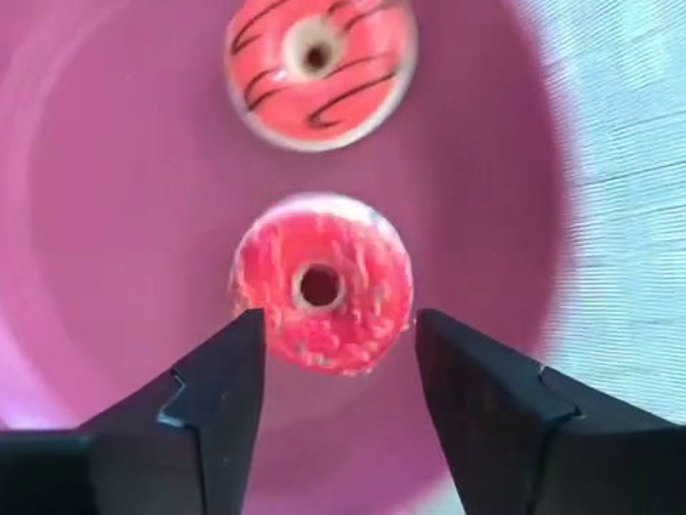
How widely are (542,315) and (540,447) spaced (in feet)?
0.176

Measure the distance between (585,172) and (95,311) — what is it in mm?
157

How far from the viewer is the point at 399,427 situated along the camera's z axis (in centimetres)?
13.2

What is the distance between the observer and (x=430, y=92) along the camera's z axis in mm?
119

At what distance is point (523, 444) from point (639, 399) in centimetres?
8.7

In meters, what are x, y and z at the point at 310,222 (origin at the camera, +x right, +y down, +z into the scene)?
(-0.008, -0.009, 0.113)

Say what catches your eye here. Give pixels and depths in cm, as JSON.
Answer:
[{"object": "red dark-striped donut", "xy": [320, 57], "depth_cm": 11.7}, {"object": "red sprinkled mini donut", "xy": [320, 286], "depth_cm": 11.8}]

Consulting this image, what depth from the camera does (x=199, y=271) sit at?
5.71 inches

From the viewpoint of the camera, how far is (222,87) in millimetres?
133

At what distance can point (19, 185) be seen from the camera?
0.150 m

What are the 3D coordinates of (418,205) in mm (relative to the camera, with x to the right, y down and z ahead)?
(20, -14, 128)

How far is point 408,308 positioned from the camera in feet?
0.373

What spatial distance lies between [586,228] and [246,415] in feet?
0.337

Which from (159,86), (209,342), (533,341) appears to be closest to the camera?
(209,342)

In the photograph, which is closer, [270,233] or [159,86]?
[270,233]

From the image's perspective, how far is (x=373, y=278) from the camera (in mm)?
111

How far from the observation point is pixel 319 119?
11.6 cm

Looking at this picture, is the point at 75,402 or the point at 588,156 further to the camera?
the point at 75,402
